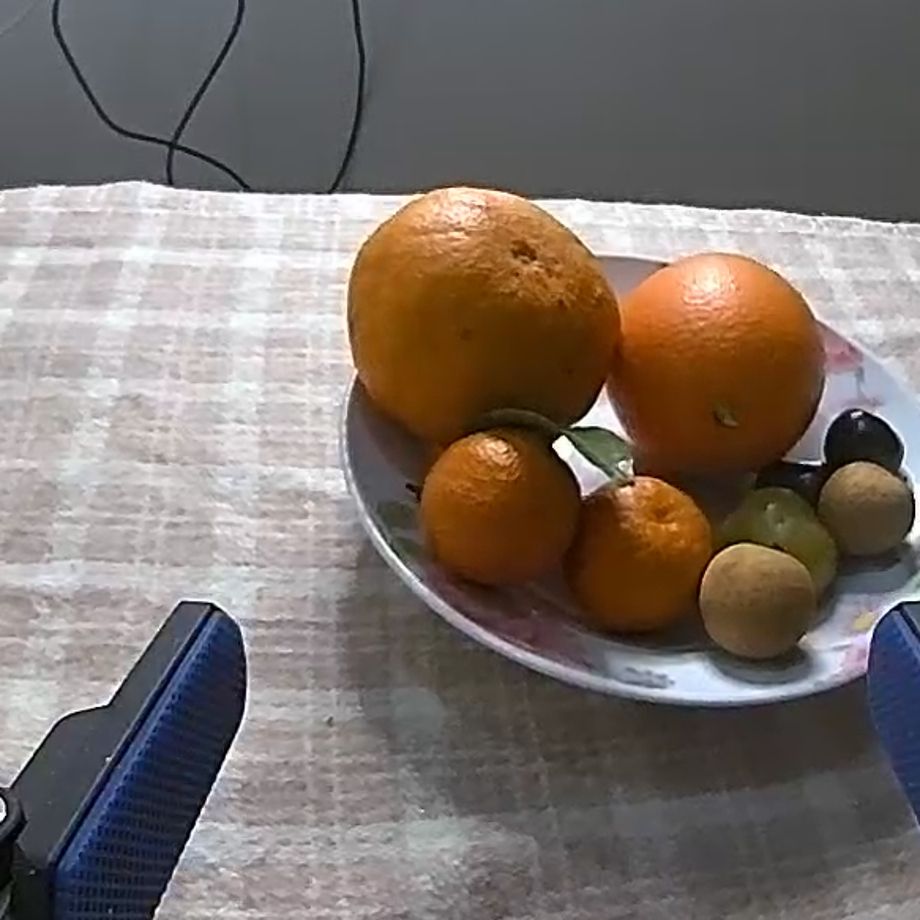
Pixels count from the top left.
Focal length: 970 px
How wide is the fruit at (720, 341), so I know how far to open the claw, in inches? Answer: The fruit at (720, 341): about 2.3 in.
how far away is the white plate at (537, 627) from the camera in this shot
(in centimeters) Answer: It's roughly 22.0 cm from the lens.
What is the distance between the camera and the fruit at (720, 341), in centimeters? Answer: About 25.4 cm.
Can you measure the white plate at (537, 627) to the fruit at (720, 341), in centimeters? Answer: My estimate is 8.9 cm.
